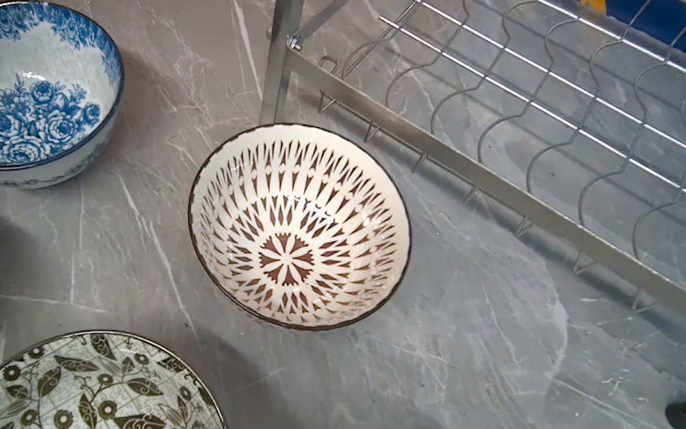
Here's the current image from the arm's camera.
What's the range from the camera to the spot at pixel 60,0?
342 millimetres.
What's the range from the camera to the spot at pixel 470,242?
332 millimetres.
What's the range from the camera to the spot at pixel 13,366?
153 millimetres.
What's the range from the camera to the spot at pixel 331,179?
279 millimetres.
